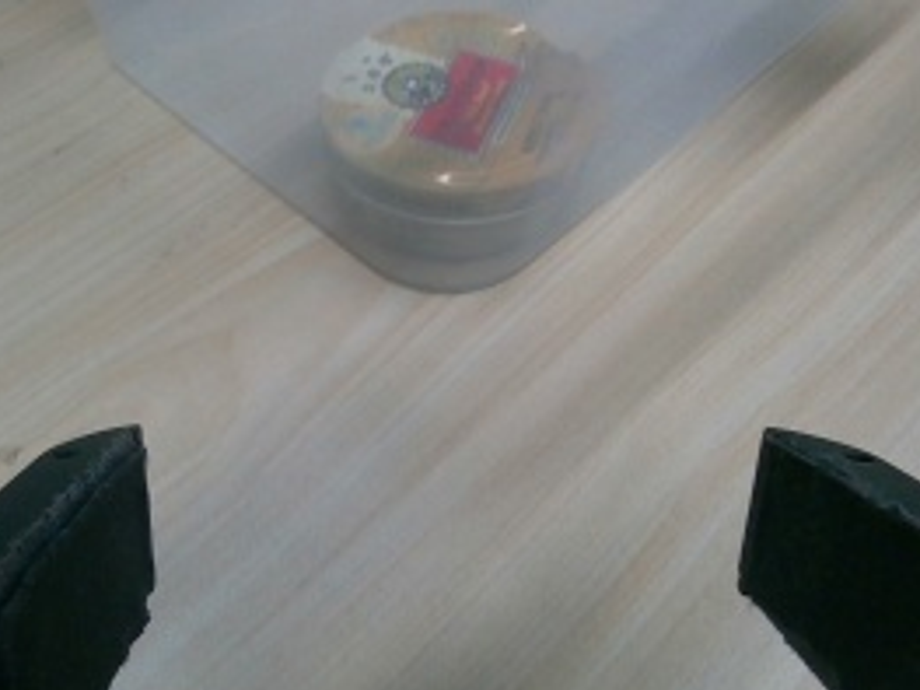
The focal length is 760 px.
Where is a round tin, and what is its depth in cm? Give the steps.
Position in the image: (456, 134)
Edge pixels: (338, 177), (597, 116)
Size in pixels = sqrt((597 - 338)**2 + (177 - 116)**2) = 266 px
Real size ~ 7.2 cm
Depth = focal length * real size / size in pixels = 760 * 7.2 / 266 = 20.6 cm
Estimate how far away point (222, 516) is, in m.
0.172
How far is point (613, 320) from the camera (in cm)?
19.1
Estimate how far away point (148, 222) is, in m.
0.215
